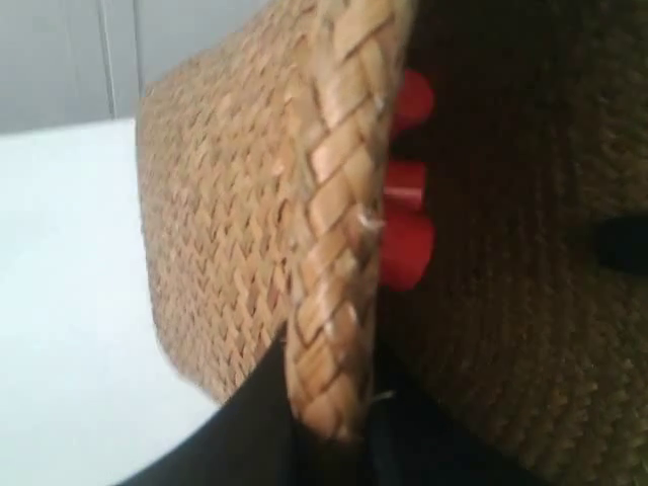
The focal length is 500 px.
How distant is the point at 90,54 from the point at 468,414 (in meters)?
1.039

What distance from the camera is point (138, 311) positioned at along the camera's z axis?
0.498 metres

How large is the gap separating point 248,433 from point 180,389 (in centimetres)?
41.8

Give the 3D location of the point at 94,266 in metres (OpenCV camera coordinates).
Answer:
(-0.239, 0.048, 0.527)

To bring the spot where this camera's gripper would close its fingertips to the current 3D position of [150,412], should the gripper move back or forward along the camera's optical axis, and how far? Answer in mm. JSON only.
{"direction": "forward", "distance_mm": 314}

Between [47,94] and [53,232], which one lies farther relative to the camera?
[47,94]

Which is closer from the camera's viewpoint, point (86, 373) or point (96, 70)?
point (86, 373)

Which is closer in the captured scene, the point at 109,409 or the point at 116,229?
the point at 109,409

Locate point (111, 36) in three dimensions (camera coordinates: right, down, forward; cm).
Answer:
(-41.6, -36.3, 99.3)

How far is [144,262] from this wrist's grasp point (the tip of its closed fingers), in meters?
0.464

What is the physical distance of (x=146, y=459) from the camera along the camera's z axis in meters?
0.408

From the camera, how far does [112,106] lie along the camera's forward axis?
1.097 metres

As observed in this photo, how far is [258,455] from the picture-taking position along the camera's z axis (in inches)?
2.57

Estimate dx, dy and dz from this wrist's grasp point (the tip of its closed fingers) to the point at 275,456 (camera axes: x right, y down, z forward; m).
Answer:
(-0.008, -0.001, -0.054)

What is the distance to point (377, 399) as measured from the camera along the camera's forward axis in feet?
0.265

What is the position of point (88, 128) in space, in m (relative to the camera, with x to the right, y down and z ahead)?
(-0.317, -0.126, 0.682)

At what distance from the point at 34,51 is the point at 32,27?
0.046 m

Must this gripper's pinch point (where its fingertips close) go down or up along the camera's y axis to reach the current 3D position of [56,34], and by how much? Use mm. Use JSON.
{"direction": "up", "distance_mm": 377}

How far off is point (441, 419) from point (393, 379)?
1.3cm

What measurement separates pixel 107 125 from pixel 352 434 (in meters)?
0.710

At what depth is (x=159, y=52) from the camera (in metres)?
1.066

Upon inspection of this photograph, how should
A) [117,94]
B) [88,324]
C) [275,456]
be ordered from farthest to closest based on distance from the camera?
[117,94] > [88,324] > [275,456]

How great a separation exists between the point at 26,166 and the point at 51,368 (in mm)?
282

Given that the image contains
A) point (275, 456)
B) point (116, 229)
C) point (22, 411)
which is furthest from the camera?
point (116, 229)

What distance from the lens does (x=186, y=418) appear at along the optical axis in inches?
17.19

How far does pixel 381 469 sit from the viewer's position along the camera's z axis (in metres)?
0.065

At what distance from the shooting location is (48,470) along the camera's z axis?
0.388 meters
